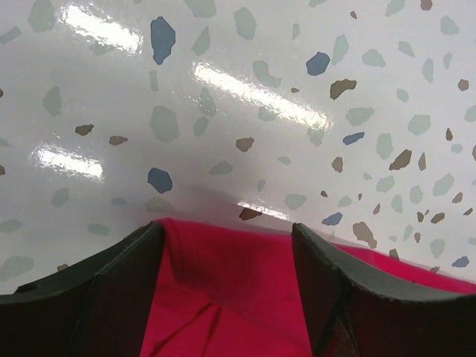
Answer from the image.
Is the separation between the cloth @ column 227, row 300 and the tool tip below 0.1 m? Answer yes or no.
Yes
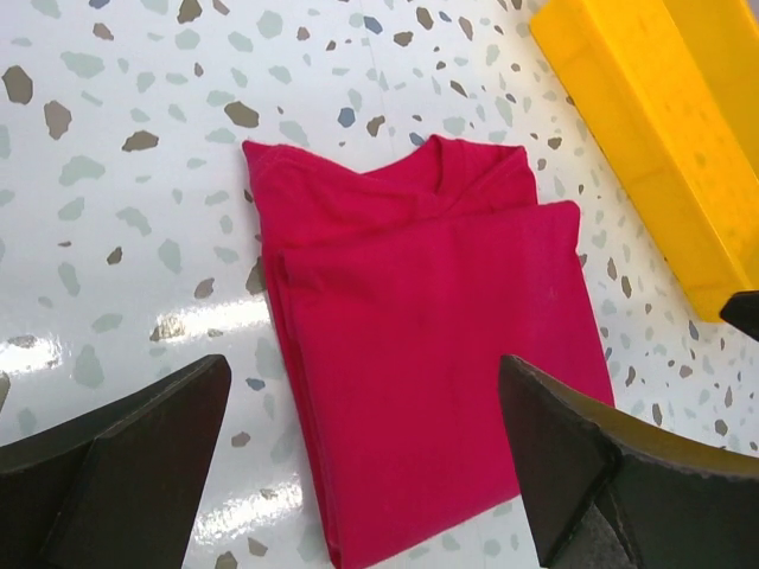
Is the separation between the cloth @ column 418, row 269 and the tool tip below 0.1 m? Answer yes or no.
No
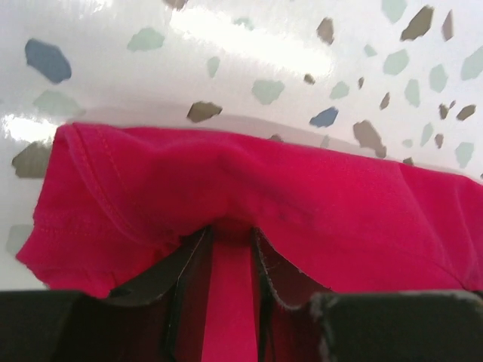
Is the separation between the cloth @ column 364, row 224 and the tool tip below 0.04 m? Answer yes or no.
No
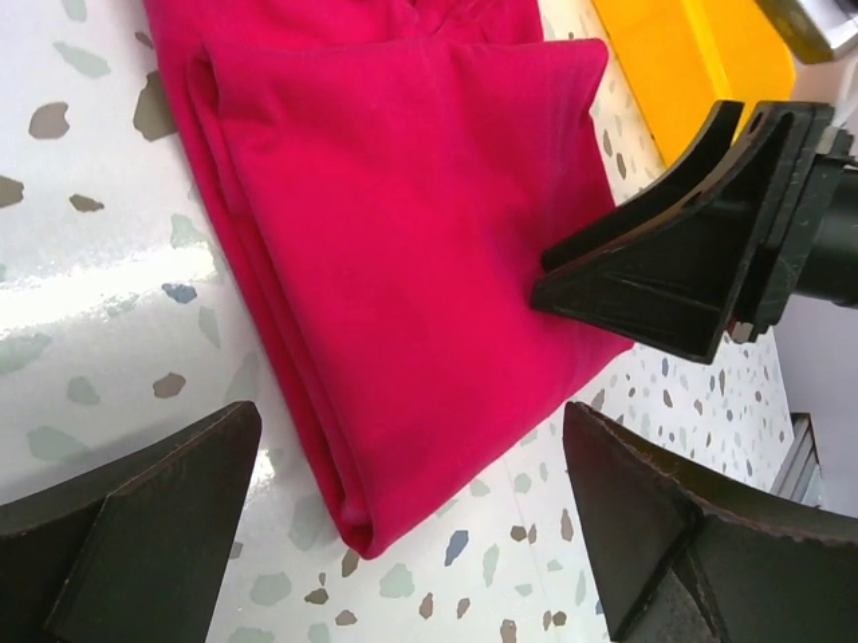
Is the separation between the cloth @ column 392, row 153 and the tool tip below 0.26 m? Answer yes or no.
Yes
